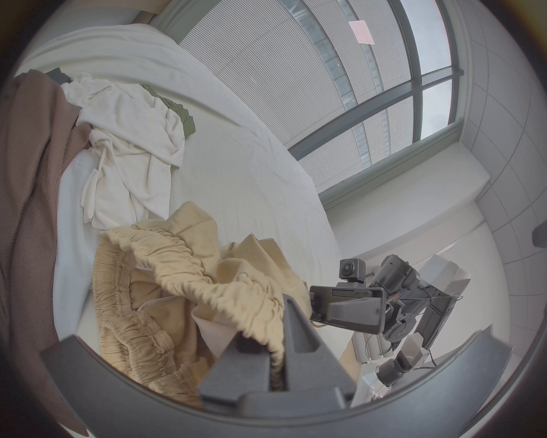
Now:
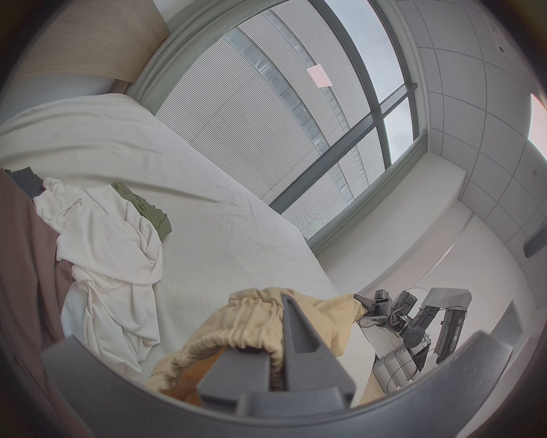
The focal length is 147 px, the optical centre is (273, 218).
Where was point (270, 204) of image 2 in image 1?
[288, 149]
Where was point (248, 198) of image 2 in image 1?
[268, 136]
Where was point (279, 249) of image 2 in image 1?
[293, 188]
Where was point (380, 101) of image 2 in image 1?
[423, 73]
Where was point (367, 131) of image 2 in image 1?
[403, 98]
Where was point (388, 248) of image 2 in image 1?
[395, 222]
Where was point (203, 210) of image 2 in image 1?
[225, 128]
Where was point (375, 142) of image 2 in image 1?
[408, 111]
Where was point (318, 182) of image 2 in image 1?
[341, 137]
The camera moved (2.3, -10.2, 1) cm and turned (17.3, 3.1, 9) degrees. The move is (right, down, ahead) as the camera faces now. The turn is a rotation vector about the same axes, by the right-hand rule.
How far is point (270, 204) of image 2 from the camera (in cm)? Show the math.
Same point in image 1: (288, 149)
Lens distortion: small
Without the rotation = (288, 149) rotated by (-17.3, -3.1, -9) degrees = (272, 197)
Parallax in y = 197 - 204 = -7 px, too small to triangulate
Estimated depth: about 159.9 cm
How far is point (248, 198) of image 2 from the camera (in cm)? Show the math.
Same point in image 1: (268, 136)
Lens distortion: too large to triangulate
Estimated depth: about 102.2 cm
